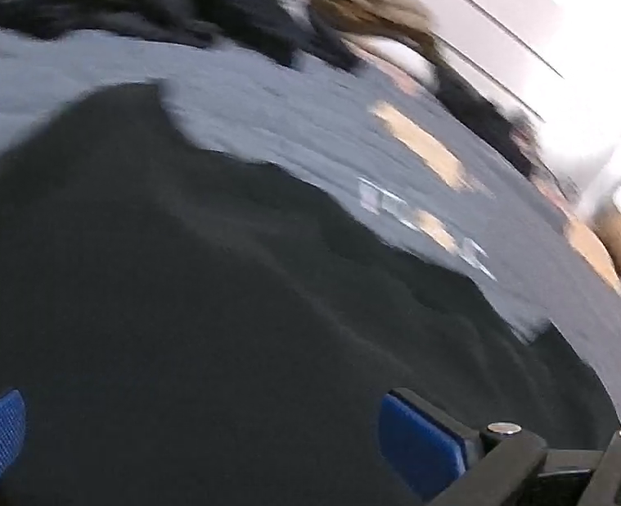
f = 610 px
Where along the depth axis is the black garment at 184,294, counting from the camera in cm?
25
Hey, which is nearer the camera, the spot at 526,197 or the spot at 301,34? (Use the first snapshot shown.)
spot at 301,34
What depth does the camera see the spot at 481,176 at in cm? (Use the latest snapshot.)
115
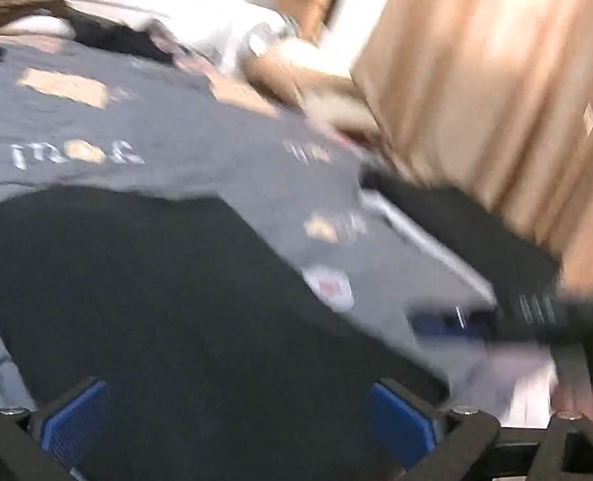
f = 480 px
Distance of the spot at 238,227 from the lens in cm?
41
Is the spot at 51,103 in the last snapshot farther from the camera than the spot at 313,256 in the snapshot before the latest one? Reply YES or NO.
YES.
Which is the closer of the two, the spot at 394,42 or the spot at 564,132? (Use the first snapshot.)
spot at 394,42
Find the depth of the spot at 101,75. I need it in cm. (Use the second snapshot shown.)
108
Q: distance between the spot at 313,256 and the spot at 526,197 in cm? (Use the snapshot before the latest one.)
101
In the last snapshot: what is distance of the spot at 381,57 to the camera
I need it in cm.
184
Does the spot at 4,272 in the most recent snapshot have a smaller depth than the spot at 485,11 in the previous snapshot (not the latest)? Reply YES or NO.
YES.
